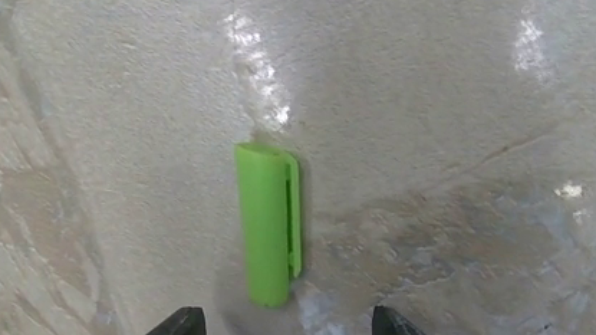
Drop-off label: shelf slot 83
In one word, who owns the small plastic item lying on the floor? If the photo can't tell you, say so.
Unknown
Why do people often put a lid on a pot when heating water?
A lid keeps the heat in, so the water boils sooner.
Q: how far are the fingertips from the green cap @ <267, 223>? (in centimetres)
Around 2.7 cm.
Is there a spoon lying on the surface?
No, there is no spoon on the surface.
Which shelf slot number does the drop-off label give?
Slot 83
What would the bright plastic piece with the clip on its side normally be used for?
Covering a pen's tip
